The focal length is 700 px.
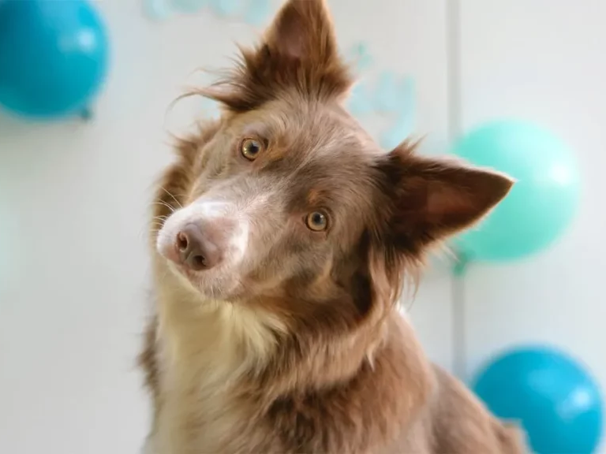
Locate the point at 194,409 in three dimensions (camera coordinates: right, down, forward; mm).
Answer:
(-284, 477, 1813)

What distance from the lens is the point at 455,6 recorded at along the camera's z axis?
3.07 meters

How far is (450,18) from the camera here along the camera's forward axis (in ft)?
10.1

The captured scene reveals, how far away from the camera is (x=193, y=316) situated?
5.91 ft

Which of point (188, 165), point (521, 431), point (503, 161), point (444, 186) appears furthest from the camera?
point (503, 161)

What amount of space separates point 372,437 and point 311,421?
0.50 ft

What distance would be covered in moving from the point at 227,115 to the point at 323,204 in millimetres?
381

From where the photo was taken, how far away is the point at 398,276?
1675 mm

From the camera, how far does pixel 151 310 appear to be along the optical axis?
1988 millimetres

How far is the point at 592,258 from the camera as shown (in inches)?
126

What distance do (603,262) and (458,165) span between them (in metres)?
2.01

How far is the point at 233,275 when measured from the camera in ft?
5.03

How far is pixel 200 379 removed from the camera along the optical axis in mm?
1814

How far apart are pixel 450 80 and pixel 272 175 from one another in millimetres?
1713

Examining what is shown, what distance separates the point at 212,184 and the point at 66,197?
4.46 feet

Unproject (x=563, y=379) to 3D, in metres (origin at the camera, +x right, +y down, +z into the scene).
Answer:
(1.07, 0.63, 2.88)

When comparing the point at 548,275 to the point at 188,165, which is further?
the point at 548,275

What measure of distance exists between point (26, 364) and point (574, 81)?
2.64 metres

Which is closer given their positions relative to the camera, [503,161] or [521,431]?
[521,431]

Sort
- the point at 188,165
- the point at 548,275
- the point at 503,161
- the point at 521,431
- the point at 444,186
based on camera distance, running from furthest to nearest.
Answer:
the point at 548,275, the point at 503,161, the point at 521,431, the point at 188,165, the point at 444,186

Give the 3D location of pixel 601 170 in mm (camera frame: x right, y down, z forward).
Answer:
(1331, -252, 3143)

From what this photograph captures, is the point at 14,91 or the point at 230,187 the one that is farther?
the point at 14,91

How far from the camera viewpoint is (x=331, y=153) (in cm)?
167
